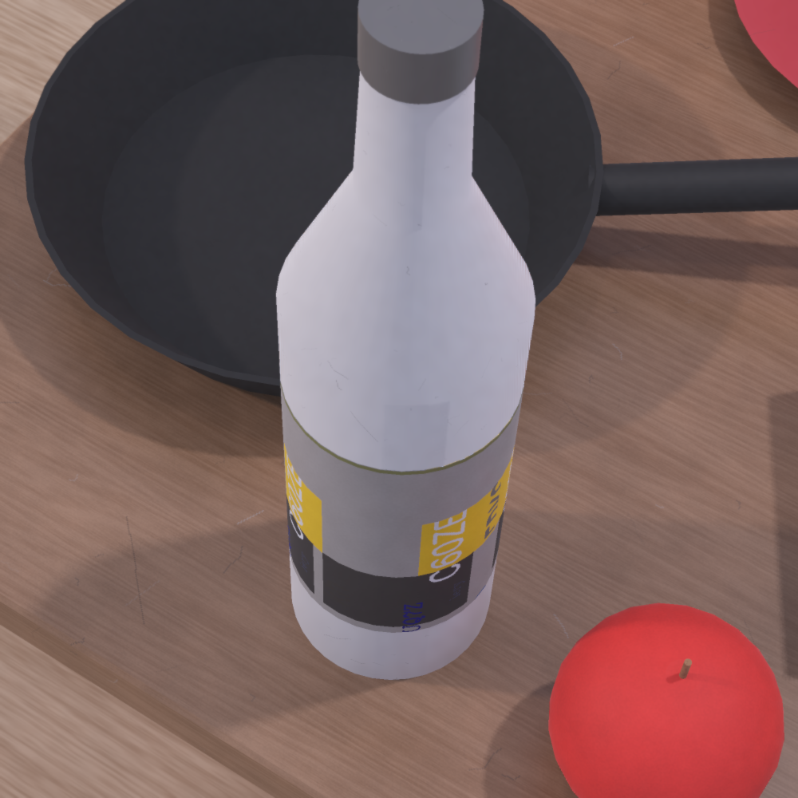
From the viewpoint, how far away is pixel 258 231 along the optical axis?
0.758 metres

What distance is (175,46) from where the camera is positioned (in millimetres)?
793

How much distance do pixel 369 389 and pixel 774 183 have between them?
28.6 cm

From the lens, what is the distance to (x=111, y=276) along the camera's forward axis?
0.740 metres

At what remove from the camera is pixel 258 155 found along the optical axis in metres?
0.782

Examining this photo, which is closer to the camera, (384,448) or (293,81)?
(384,448)

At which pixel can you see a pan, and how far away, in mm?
(262, 139), 787 mm

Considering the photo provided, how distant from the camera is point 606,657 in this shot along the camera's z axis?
584mm

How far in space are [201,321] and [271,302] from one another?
31mm

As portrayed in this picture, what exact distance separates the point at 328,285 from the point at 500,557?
0.223m

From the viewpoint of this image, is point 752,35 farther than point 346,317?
Yes

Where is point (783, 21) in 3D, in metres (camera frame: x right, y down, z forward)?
(0.181, -0.177, 0.826)

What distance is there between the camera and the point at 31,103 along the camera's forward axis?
76.37 inches

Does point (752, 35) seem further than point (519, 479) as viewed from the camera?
Yes

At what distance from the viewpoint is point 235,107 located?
797mm

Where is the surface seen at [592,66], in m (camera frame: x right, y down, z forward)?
(0.091, -0.156, 0.823)

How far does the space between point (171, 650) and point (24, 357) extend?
149 millimetres

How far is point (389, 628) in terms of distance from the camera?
61.3cm
